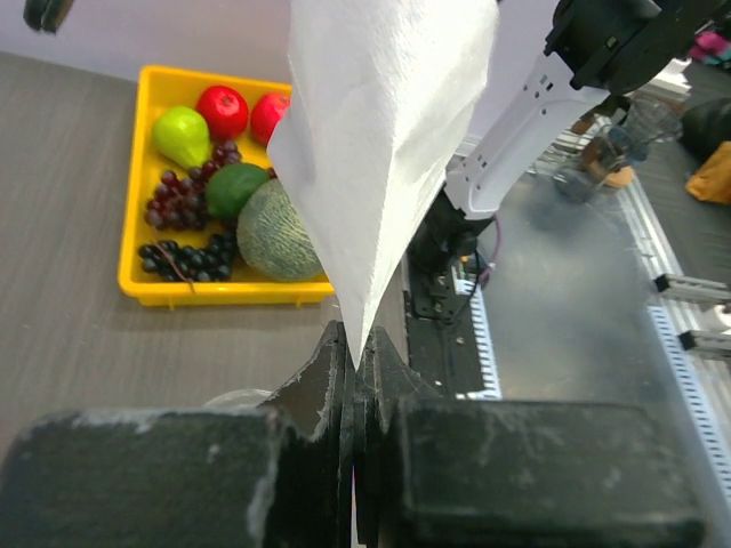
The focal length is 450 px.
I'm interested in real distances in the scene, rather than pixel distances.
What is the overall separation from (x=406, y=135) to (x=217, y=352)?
46.4cm

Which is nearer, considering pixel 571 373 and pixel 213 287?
pixel 213 287

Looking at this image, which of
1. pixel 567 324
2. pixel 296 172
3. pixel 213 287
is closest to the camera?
pixel 296 172

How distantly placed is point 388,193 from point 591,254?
811mm

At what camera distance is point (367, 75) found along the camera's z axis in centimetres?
10.9

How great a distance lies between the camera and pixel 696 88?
3.349 m

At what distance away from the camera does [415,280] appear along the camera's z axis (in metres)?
0.652

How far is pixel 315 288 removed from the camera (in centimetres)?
53.0

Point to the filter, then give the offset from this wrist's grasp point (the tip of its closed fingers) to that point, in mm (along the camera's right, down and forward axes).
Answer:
(377,148), offset (6, -50, -38)

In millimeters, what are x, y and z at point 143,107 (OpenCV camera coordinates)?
(-298, -225, 593)

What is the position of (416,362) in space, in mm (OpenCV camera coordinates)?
(65, 113, 589)

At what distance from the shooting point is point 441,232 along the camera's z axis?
57.6 cm

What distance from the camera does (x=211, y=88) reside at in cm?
64.3

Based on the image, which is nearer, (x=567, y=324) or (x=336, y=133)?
(x=336, y=133)

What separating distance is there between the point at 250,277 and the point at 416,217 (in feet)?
1.552

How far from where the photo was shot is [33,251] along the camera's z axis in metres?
0.513

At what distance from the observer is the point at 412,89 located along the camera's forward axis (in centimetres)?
11.0

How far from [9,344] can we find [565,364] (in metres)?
0.699

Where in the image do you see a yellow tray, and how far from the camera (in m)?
[131,246], 0.487 m
